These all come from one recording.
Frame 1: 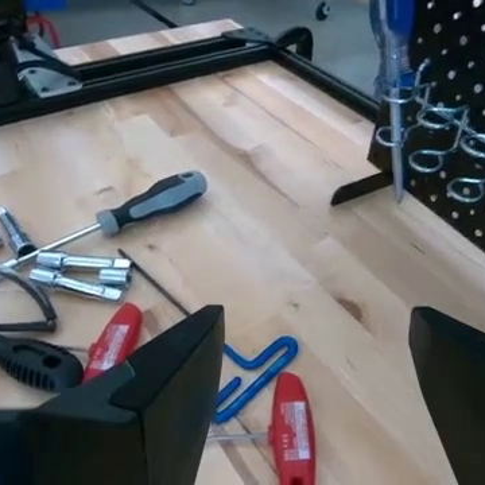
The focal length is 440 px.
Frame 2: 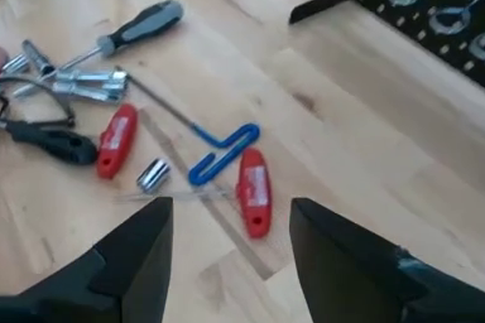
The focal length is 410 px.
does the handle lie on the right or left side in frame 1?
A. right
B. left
B. left
